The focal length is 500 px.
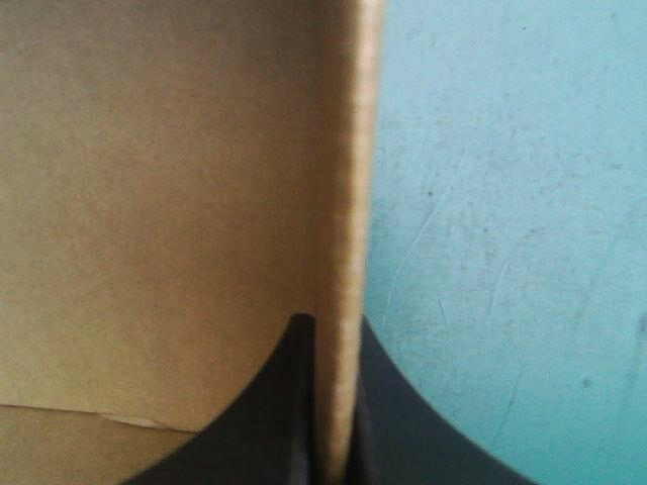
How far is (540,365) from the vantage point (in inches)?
9.29

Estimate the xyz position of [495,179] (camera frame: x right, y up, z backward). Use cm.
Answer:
(8.1, 1.9, -23.3)

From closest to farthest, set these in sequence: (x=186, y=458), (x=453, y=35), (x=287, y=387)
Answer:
(x=186, y=458) → (x=287, y=387) → (x=453, y=35)

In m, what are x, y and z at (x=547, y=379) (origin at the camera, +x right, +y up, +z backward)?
(0.106, -0.075, -0.236)

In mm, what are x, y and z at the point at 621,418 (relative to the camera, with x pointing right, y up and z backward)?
(141, -94, -237)

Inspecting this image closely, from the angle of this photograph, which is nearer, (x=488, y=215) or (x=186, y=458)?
(x=186, y=458)

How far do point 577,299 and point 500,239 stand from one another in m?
0.045

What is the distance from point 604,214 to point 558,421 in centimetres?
9.9

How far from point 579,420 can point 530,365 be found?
0.036 m

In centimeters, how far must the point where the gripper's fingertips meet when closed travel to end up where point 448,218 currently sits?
12.9

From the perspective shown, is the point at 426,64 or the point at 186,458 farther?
the point at 426,64

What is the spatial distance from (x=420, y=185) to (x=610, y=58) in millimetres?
104

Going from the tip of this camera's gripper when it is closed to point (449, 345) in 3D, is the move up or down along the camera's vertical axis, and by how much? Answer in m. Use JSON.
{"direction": "down", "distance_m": 0.027}

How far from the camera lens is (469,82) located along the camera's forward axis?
231mm

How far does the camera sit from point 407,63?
230mm

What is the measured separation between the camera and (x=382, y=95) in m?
0.231

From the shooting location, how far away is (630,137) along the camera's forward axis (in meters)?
0.232

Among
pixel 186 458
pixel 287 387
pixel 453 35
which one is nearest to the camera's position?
pixel 186 458

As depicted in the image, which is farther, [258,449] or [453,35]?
[453,35]

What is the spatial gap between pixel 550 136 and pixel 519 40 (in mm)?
46

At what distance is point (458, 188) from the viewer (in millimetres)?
233

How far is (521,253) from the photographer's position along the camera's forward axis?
0.767 feet

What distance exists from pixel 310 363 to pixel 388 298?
0.471 ft

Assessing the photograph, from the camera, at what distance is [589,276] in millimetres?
234

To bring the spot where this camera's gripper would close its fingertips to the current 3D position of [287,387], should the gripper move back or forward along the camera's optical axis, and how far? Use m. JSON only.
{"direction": "back", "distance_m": 0.037}

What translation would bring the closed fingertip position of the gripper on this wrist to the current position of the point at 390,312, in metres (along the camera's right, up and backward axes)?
(0.031, -0.012, -0.112)

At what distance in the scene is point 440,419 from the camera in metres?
0.077
